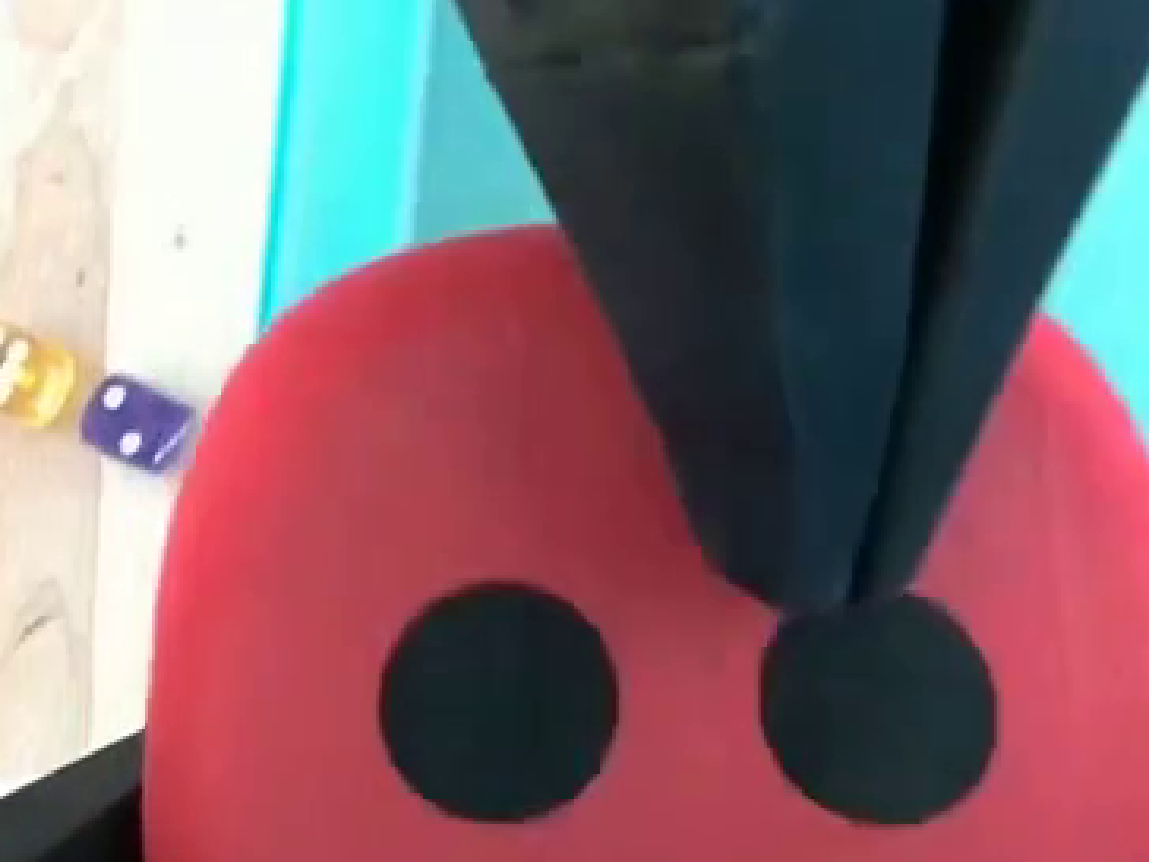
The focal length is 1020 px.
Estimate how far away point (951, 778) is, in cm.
7.0
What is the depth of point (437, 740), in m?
0.07
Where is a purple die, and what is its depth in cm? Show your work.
Position in the image: (134, 418)
Opposite edges: (120, 460), (155, 389)
Size in pixels = √((155 − 120)² + (460 − 389)²) = 79 px
Real size ≈ 1.4 cm
Depth = focal length × real size ÷ size in pixels = 1020 × 1.4 ÷ 79 = 18.1 cm
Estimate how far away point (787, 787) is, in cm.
7.0
